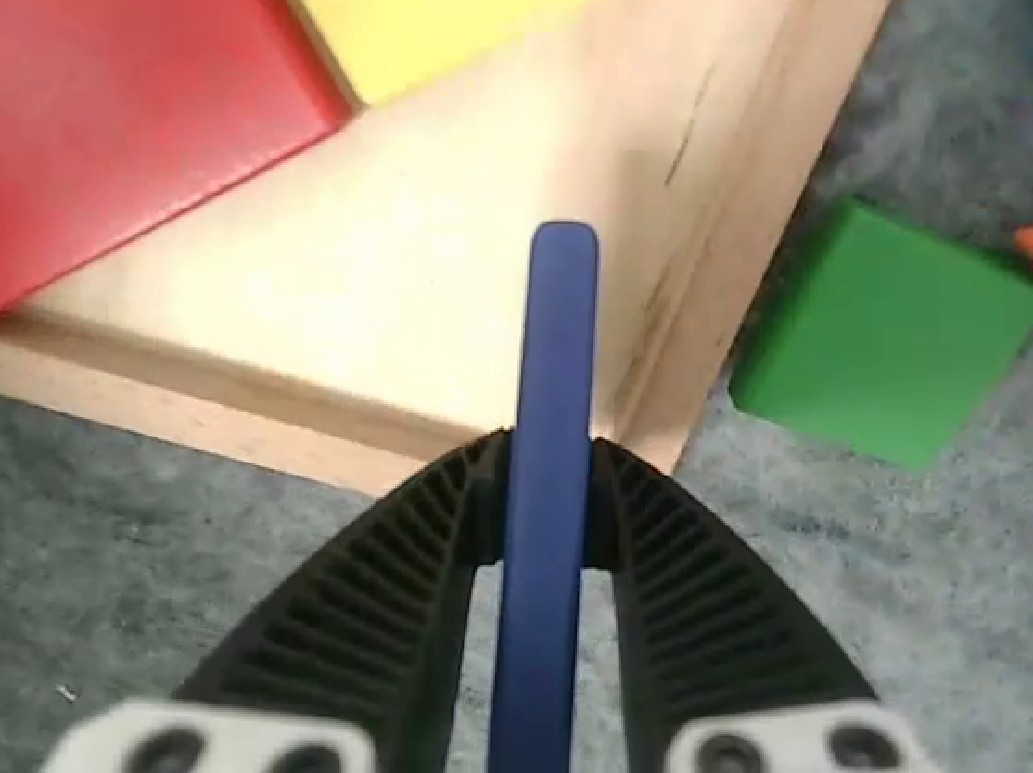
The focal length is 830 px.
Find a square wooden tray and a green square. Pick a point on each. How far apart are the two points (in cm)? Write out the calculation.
Square wooden tray: at (768, 234), depth ≈ 12.0 cm
Green square: at (891, 330), depth ≈ 12.6 cm
Offset in the image plane ≈ 2.4 cm
Depth offset = 12.6 − 12.0 = 0.6 cm
Straight-line distance = √(offset in the image plane² + depth offset²) = √(2.4² + 0.6²) = 2.5 cm
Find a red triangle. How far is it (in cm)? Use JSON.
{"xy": [121, 67], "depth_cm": 11.4}
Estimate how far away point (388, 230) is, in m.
0.129
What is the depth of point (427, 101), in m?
0.121
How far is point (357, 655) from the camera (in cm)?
8.3
